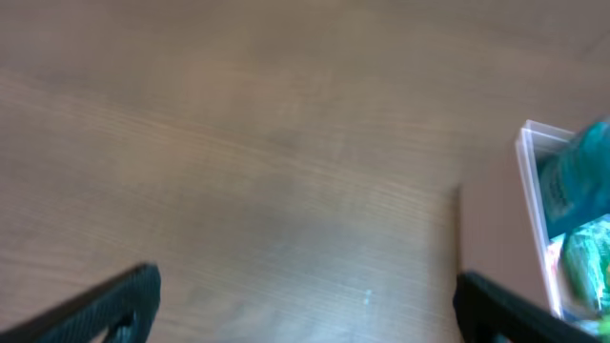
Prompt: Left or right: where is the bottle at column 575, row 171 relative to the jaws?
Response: right

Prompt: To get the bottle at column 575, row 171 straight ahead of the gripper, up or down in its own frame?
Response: down

